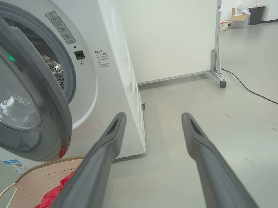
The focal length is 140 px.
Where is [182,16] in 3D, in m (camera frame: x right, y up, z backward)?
(0.250, 0.507, -0.794)

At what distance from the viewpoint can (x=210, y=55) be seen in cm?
93.2

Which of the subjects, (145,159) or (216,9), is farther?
(216,9)

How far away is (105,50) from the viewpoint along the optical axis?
34.6 cm

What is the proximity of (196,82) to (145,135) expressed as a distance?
0.601 metres

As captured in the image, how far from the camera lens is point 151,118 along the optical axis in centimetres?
78.9

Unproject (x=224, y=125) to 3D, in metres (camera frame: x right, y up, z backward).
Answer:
(0.399, -0.099, -0.638)

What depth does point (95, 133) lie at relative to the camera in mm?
492

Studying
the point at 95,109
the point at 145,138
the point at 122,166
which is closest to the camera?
the point at 95,109

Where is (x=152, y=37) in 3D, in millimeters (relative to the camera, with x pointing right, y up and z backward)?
(80, 406, -864)

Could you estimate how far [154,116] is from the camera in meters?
0.798

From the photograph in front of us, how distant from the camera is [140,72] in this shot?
0.997 metres

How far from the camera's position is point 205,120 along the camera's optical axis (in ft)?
2.270

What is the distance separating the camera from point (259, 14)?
2.193 meters

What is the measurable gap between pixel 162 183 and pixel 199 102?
1.725 ft

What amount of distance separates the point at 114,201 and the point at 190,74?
2.927ft

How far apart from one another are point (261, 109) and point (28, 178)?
102.0 centimetres

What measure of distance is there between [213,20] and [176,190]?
915mm

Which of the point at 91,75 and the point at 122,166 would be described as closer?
the point at 91,75

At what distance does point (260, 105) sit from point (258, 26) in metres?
2.336

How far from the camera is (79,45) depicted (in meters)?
0.354

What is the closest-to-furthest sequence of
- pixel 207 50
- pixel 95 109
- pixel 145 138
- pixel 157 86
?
pixel 95 109 < pixel 145 138 < pixel 207 50 < pixel 157 86
